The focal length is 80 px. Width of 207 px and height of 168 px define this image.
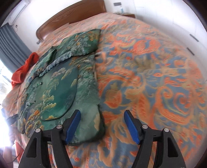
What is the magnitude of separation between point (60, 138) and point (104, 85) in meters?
0.125

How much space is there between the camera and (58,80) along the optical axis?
7.93 inches

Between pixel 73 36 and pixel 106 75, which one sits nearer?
pixel 106 75

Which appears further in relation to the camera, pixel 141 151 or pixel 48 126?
pixel 48 126

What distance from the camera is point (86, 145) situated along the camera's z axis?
0.349ft

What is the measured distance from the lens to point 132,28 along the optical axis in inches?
10.18

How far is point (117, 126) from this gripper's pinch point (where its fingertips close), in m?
0.036

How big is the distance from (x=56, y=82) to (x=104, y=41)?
22.7cm

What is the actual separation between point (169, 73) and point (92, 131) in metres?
0.175

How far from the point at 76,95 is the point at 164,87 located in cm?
16.8

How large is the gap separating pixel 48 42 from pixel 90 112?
1.561 meters

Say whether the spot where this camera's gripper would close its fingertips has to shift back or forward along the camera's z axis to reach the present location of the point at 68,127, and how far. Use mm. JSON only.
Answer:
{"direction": "back", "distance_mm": 58}

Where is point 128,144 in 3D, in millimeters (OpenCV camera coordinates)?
(38, 82, 90)

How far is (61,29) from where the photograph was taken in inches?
41.58

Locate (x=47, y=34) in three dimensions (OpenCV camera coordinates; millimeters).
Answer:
(-1299, -1296, 1207)

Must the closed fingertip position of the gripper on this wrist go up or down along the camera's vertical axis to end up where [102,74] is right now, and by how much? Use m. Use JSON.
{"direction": "up", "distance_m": 0.068}

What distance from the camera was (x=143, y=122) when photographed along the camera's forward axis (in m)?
0.099

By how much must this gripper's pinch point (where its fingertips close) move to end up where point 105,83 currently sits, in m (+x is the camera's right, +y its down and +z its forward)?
(0.007, -0.047, 0.031)

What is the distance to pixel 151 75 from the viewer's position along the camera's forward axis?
133 mm

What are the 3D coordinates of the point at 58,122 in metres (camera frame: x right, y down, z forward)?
(-0.084, 0.066, 0.127)

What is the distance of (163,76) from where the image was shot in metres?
0.118

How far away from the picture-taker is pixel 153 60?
14.7 cm

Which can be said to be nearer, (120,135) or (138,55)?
(120,135)

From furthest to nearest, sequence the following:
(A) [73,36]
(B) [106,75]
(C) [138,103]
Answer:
1. (A) [73,36]
2. (B) [106,75]
3. (C) [138,103]

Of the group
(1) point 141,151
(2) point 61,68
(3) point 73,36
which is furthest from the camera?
(3) point 73,36

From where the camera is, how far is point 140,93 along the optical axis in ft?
0.410

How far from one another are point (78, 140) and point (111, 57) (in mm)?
198
